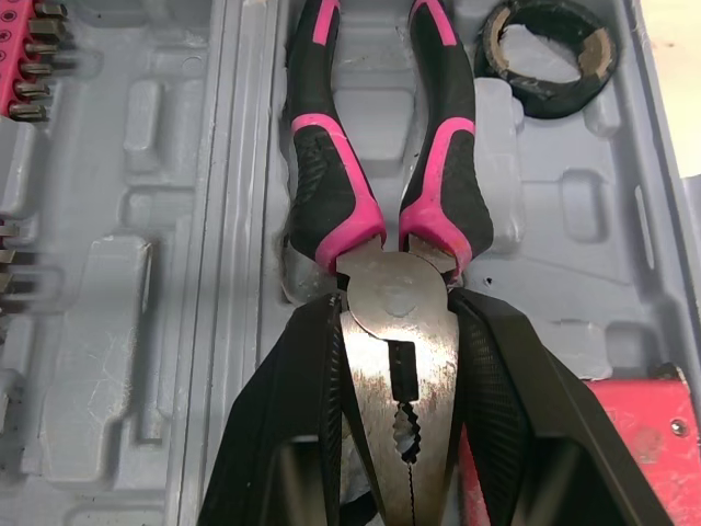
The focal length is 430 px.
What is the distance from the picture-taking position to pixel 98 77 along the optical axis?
141 mm

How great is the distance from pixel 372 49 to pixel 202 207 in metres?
0.082

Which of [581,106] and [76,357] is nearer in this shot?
[76,357]

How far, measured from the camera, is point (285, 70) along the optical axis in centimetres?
13.4

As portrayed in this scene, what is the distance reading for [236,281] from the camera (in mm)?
117

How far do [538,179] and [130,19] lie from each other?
0.147 meters

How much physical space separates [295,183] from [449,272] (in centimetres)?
5.5

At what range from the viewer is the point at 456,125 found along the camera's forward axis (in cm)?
11.6

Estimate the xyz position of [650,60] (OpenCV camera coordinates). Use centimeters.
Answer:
(9.4, -6.4, 13.3)

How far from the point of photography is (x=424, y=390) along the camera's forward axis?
0.257 ft

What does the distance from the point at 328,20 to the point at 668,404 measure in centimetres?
14.4

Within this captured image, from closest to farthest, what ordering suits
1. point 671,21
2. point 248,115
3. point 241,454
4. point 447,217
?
point 241,454
point 447,217
point 248,115
point 671,21

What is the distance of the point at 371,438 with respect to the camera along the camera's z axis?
0.076m

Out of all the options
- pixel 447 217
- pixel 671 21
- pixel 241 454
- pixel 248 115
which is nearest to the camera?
pixel 241 454

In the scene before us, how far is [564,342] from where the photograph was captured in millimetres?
115

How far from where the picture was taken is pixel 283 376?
0.066 m

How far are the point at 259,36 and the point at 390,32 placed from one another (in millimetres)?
47

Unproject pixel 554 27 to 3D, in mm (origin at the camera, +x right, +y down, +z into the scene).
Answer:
(71, -83, 148)

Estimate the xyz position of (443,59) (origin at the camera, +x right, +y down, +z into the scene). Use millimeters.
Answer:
(27, -61, 127)

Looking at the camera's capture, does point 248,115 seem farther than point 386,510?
Yes

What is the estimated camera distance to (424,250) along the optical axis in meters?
0.098

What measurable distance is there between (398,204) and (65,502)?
12.1 cm

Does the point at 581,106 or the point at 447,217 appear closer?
the point at 447,217
